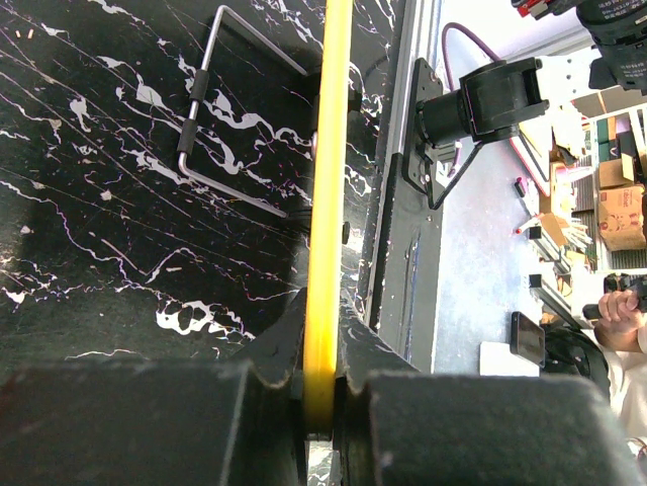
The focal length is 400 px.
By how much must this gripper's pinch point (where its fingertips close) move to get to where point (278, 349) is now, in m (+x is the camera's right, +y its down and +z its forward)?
(-0.009, 0.004, -0.059)

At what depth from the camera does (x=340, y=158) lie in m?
0.09

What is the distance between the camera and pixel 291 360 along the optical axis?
0.09 m

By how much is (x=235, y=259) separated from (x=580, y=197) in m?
4.02

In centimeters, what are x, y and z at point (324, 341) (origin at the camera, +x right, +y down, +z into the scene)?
(0.0, 1.9, 8.1)

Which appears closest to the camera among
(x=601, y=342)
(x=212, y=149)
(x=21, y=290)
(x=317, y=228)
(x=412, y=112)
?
(x=317, y=228)

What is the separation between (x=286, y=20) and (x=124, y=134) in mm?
215

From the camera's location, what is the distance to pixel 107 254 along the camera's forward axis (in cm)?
24.8

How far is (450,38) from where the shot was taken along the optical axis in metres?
0.66

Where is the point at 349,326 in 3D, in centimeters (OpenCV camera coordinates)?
(0.7, 2.2, 10.7)

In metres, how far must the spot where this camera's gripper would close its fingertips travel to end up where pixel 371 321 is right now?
0.30

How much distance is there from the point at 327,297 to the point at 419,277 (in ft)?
1.46

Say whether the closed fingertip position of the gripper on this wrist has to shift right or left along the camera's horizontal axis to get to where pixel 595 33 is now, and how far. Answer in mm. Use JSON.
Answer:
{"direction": "right", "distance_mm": 184}

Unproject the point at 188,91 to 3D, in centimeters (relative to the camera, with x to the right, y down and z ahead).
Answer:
(-10.4, -11.9, 30.0)

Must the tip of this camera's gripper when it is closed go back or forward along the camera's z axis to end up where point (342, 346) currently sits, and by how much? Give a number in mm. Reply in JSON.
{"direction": "back", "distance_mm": 56}

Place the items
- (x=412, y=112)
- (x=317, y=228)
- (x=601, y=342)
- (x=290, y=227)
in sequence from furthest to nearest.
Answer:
(x=601, y=342) → (x=412, y=112) → (x=290, y=227) → (x=317, y=228)

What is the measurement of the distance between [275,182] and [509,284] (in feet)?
1.86

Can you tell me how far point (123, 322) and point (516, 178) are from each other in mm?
816

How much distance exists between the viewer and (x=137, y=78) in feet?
0.90

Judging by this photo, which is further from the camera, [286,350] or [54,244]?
[54,244]

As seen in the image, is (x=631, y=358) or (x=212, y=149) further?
(x=631, y=358)

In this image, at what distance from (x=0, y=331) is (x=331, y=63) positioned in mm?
225

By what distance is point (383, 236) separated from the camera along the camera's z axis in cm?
46.8

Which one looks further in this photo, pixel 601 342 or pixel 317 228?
pixel 601 342

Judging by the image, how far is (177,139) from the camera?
0.951 feet

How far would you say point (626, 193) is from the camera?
10.676 ft

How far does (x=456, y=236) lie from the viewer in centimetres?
60.2
